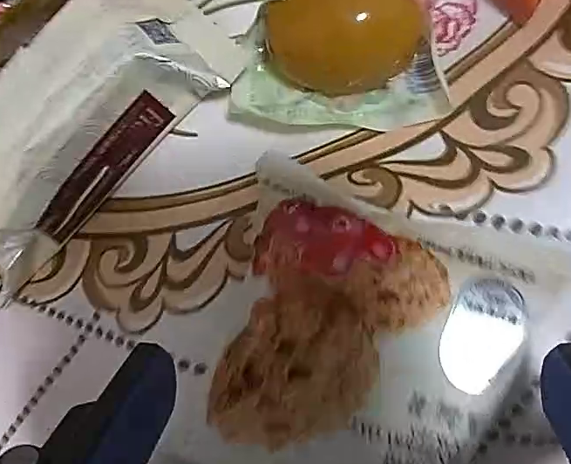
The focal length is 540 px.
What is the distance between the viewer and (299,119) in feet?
0.609

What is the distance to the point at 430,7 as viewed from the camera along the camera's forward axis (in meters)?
0.179

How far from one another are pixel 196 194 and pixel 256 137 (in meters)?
0.031

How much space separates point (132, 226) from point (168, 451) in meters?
0.087

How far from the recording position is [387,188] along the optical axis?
0.175m

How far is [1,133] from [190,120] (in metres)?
0.079

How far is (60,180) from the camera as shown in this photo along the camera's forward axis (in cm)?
19.5

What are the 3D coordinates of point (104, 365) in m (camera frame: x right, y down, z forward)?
(-0.069, 0.051, 0.192)

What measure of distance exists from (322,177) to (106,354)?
10.4 centimetres

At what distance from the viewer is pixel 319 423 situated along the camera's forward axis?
179 millimetres

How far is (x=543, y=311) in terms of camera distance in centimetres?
16.6

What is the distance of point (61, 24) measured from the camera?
0.190 metres

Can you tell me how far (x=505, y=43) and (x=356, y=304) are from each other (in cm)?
10.5

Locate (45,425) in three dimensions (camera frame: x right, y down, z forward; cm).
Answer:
(-10.1, 8.0, 19.8)

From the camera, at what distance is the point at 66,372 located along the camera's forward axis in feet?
0.644

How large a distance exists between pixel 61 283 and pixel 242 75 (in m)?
0.108

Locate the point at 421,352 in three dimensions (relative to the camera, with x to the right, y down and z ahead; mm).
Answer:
(44, 40, 171)

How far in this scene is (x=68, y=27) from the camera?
189 mm
